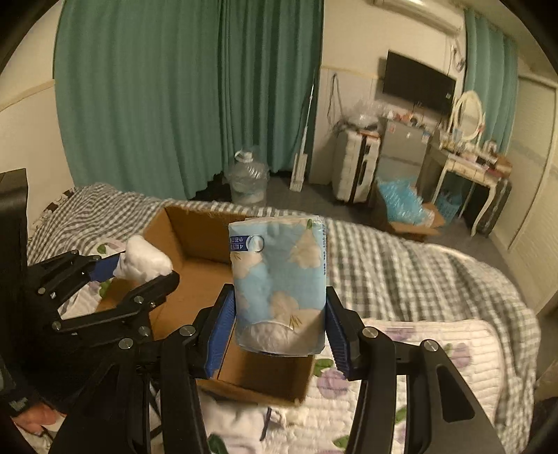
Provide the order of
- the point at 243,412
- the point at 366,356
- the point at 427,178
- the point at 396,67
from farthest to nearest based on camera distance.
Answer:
the point at 427,178, the point at 396,67, the point at 243,412, the point at 366,356

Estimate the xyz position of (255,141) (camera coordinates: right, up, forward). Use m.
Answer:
(-0.217, 0.876, 1.908)

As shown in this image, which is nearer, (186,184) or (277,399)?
(277,399)

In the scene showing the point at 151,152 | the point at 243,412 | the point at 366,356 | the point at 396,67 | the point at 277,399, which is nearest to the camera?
the point at 366,356

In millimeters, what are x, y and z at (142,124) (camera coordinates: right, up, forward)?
(-734, 594, 883)

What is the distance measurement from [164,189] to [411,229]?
5.267ft

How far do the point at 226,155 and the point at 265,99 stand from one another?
2.187ft

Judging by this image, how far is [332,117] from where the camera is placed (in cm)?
160.9

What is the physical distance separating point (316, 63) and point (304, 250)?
1.948m

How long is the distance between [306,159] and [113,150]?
59.01 inches

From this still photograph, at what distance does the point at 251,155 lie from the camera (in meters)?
1.374

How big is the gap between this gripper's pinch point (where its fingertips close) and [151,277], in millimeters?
93

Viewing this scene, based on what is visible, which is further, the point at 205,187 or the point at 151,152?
the point at 205,187

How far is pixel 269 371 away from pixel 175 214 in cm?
22.7

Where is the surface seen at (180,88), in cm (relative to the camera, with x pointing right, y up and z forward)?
(-65.0, 96.9, 107.7)

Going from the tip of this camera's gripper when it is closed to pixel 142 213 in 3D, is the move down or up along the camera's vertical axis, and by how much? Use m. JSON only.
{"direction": "up", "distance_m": 0.083}

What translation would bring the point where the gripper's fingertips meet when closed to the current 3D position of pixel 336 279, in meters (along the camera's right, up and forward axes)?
(0.090, -0.034, 0.189)

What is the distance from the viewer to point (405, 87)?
4.035 ft

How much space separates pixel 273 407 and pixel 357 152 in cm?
154.8

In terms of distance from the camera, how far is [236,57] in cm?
138.7

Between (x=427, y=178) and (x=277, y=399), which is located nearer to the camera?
(x=277, y=399)

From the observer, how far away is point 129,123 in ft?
2.586

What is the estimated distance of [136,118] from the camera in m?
0.826

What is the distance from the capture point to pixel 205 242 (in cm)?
28.8

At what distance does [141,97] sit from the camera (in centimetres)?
79.8

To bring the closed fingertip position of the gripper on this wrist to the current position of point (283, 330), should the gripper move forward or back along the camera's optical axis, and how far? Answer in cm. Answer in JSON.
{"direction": "back", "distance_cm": 3.0}

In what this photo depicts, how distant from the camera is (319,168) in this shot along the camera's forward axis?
6.293 feet
